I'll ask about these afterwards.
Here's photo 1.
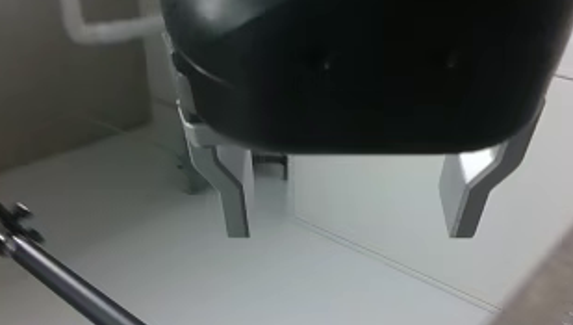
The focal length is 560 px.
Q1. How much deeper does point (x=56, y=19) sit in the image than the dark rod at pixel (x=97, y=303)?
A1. 5.8 feet

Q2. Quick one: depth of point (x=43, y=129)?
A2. 8.0 feet

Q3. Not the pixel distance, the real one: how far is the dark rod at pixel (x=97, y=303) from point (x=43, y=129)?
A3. 6.7 feet

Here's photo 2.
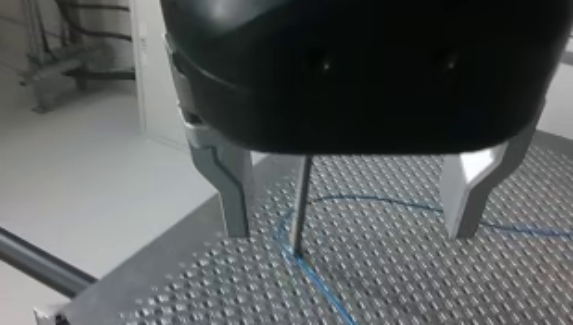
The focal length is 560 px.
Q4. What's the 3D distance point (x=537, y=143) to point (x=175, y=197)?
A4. 4.0 feet

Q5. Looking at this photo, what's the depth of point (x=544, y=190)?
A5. 2.4 feet

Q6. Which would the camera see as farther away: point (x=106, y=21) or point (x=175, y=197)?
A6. Point (x=106, y=21)

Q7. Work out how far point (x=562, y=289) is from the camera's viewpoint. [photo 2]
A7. 1.9 feet

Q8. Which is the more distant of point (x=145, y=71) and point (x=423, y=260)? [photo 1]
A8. Point (x=145, y=71)

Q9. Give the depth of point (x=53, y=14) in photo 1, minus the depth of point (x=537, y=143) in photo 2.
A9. 4.9 feet

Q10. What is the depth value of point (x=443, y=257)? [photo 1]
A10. 5.2 feet

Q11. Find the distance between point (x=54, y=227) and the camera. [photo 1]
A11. 6.4 feet

